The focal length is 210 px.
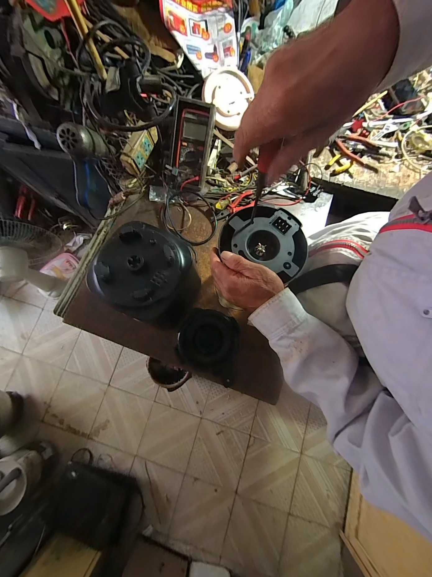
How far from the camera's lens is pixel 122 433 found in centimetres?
108.8

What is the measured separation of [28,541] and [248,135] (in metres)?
1.599

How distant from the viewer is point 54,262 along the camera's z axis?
127.4 cm

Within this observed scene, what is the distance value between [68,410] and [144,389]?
0.406 metres

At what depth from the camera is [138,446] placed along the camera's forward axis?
41.84 inches

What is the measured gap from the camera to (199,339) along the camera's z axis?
518 millimetres

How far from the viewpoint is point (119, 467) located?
1.022 m

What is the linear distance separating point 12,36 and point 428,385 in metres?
0.938

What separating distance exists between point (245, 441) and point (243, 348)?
2.878ft

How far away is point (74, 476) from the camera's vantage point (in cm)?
96.8

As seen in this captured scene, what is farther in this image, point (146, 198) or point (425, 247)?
point (146, 198)

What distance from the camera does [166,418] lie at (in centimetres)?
112.9

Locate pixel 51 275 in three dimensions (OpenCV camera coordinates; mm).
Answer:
(-1019, -82, 1288)

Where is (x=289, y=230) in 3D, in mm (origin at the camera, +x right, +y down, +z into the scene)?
(126, -100, 356)

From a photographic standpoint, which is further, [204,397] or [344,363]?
[204,397]

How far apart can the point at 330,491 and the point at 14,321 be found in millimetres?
2058

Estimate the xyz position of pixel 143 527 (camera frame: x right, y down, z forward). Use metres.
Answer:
(-0.319, 1.057, 0.918)

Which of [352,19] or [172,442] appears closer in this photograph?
[352,19]

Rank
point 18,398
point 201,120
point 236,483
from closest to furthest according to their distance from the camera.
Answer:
1. point 201,120
2. point 236,483
3. point 18,398

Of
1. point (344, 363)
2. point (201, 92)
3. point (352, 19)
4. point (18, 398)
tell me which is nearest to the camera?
point (352, 19)

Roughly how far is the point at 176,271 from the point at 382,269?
29.7 cm

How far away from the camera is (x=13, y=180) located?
121.2 cm

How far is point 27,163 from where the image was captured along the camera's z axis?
791 millimetres
